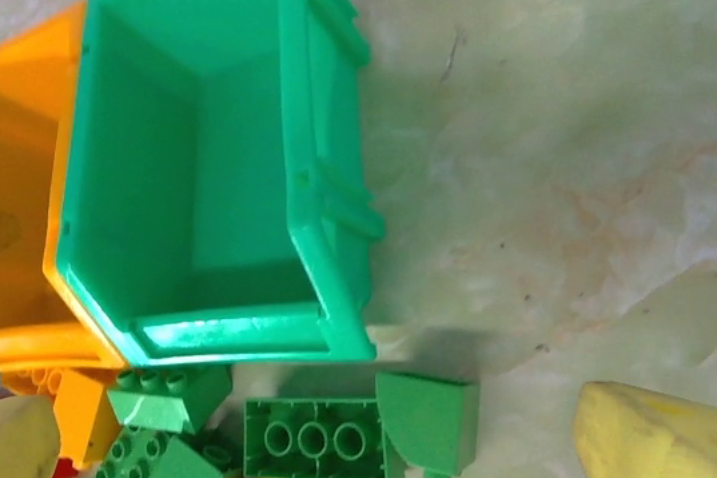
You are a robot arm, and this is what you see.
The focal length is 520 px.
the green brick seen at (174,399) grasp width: 2.7 centimeters
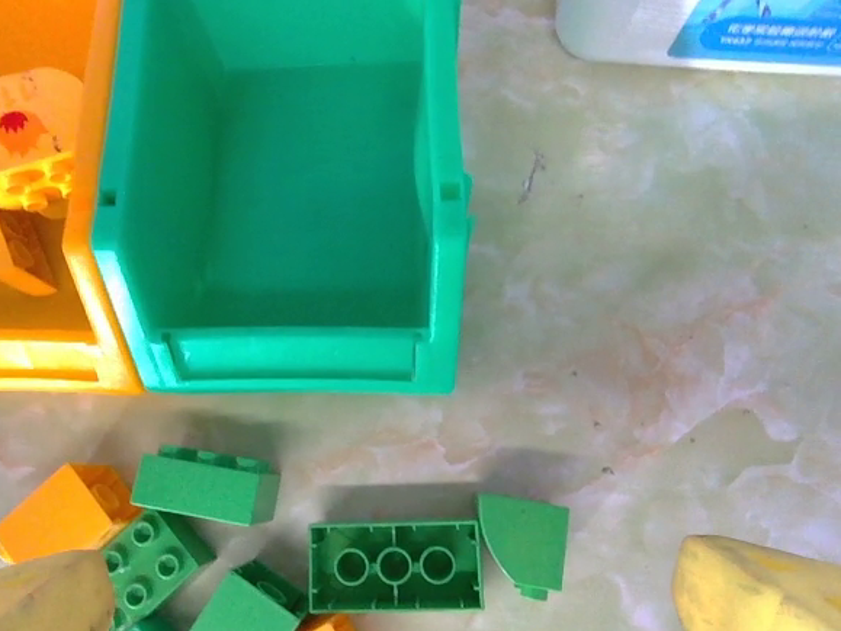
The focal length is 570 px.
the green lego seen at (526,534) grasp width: 2.8 centimeters
